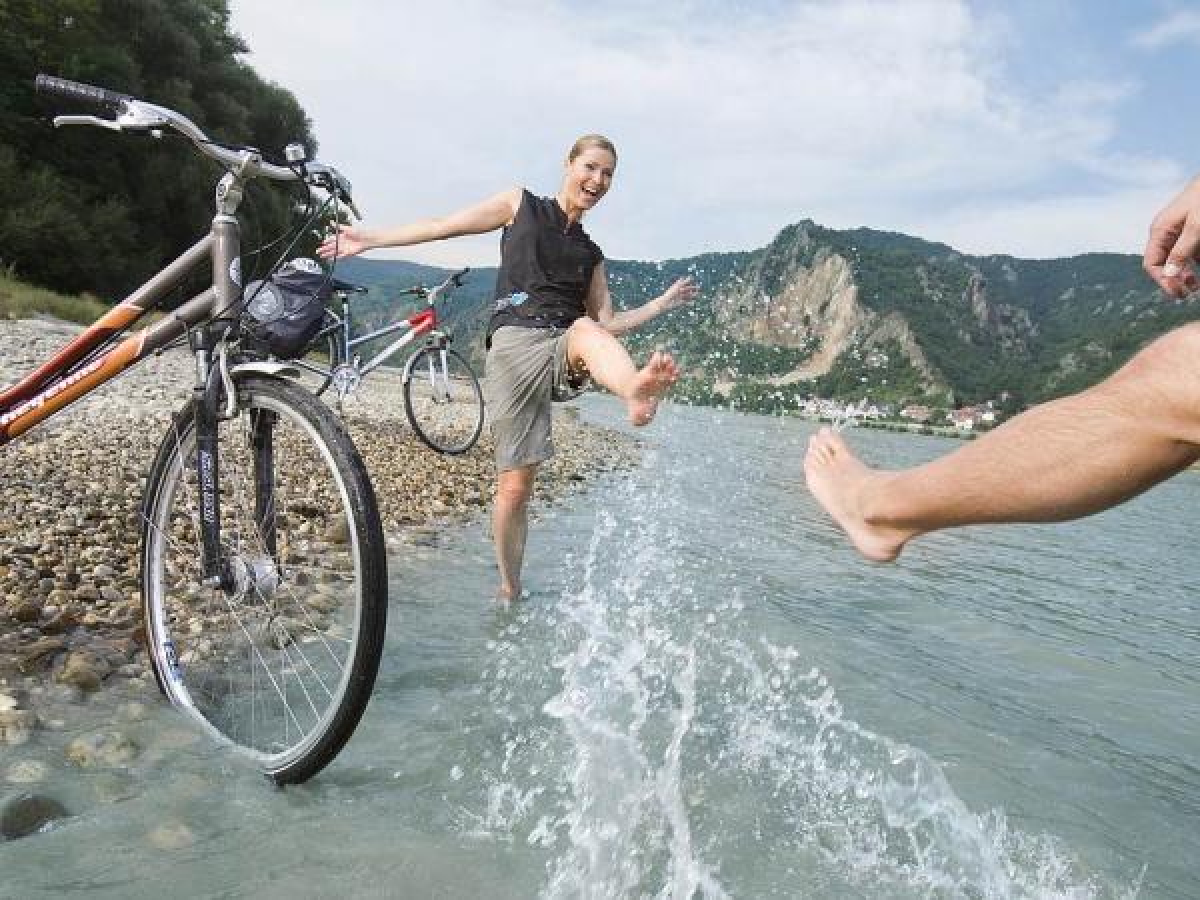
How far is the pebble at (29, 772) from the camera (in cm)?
246.3
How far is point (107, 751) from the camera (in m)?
2.635
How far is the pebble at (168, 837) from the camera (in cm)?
223.6
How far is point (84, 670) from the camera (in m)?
3.098
